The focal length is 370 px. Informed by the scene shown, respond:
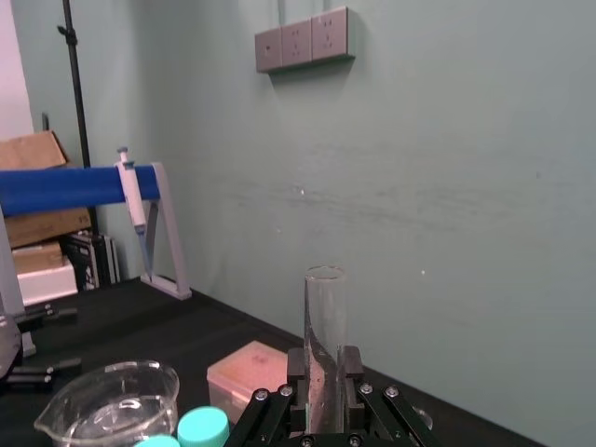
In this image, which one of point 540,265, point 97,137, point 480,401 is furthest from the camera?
point 97,137

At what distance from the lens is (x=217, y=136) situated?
43.44 inches

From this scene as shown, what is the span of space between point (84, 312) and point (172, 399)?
0.523m

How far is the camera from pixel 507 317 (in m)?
0.657

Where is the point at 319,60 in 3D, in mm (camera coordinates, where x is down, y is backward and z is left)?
(-366, -789, -39)

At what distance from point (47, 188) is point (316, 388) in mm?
624

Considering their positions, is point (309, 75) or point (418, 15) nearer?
point (418, 15)

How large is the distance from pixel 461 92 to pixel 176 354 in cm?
64.7

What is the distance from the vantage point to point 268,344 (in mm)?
590

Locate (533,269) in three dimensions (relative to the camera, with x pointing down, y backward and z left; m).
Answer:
(0.068, -0.616, -0.392)

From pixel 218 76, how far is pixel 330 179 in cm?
48.3

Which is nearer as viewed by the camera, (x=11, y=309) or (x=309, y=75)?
(x=11, y=309)

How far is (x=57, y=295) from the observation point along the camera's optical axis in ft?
5.207

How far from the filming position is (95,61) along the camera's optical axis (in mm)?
1549

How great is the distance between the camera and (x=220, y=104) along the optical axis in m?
1.070

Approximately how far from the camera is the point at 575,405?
0.608 meters

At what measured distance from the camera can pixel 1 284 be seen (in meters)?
0.527

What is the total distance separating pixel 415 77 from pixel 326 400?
0.679 m

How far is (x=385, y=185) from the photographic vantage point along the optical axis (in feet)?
2.533

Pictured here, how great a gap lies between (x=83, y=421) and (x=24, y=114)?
8.798ft

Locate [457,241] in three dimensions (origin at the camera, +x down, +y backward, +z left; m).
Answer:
(0.023, -0.692, -0.295)

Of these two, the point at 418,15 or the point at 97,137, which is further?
the point at 97,137

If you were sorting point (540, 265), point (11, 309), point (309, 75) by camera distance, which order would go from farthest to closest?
point (309, 75)
point (540, 265)
point (11, 309)
